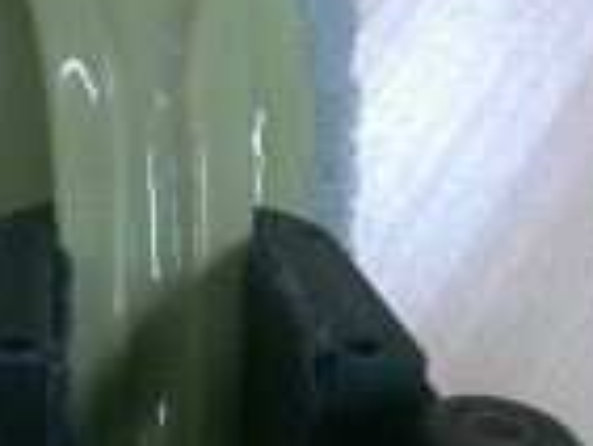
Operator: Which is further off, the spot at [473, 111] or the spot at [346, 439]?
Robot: spot at [473, 111]
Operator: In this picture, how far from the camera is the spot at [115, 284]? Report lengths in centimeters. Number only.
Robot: 9.3
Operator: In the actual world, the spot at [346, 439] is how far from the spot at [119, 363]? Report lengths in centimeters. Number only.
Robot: 2.5
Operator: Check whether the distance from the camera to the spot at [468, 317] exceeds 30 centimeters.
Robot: No.
